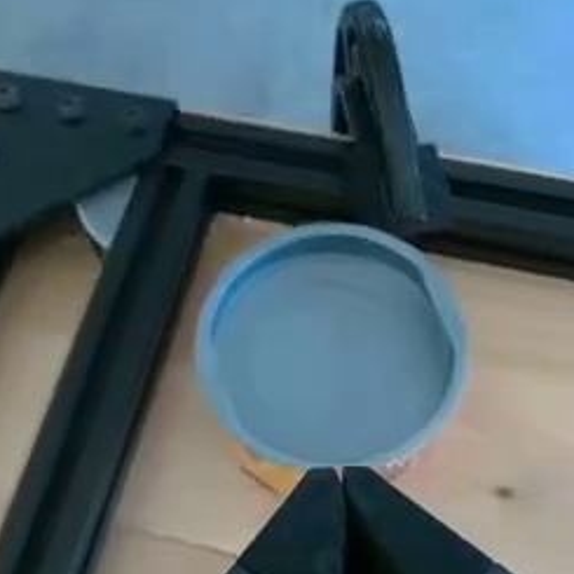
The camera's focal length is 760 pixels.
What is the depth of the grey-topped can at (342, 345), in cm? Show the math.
True span ~ 6.4 cm
Opposite edges: (195, 345), (467, 345)
Apparent span = 467 - 195 = 272 px
Distance from the camera = focal length * true span / apparent span = 760 * 6.4 / 272 = 17.9 cm
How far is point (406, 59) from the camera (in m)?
1.364
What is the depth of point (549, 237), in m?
0.210
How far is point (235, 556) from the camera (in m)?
0.193
